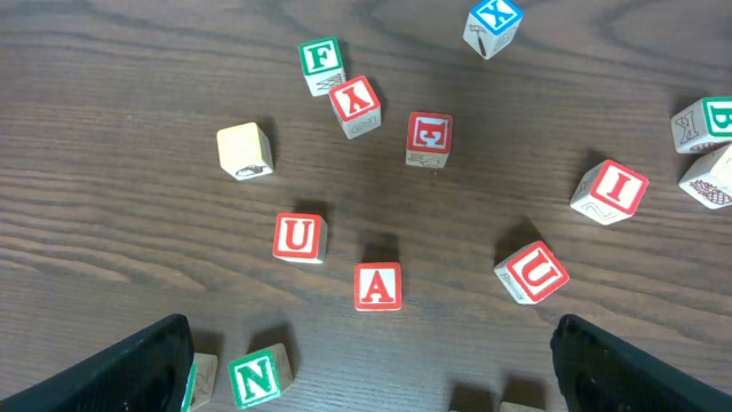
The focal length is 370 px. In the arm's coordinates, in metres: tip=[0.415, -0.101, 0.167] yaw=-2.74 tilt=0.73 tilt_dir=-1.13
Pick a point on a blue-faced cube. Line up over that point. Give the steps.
Blue-faced cube: at (496, 36)
Spot straight below the gripper: (375, 320)
Gap right in the image ≈ 0.091 m
Gap up in the image ≈ 0.207 m
Image right, in the arm's axes = (cos(yaw), sin(yaw)) = (cos(-2.74), sin(-2.74)) = (-0.920, -0.391)
Image up, in the arm's axes = (-sin(yaw), cos(yaw)) = (0.391, -0.920)
Move = gap right × image right + gap up × image up = 0.091 × (-0.920, -0.391) + 0.207 × (0.391, -0.920) = (-0.003, -0.226) m
Goal = tip + move = (0.415, -0.101) + (-0.003, -0.226) = (0.412, -0.327) m
Distance to move = √((-0.003)² + (-0.226)²) = 0.226 m
Already lined up (within 0.02 m)? 0.226 ≥ 0.02, so no
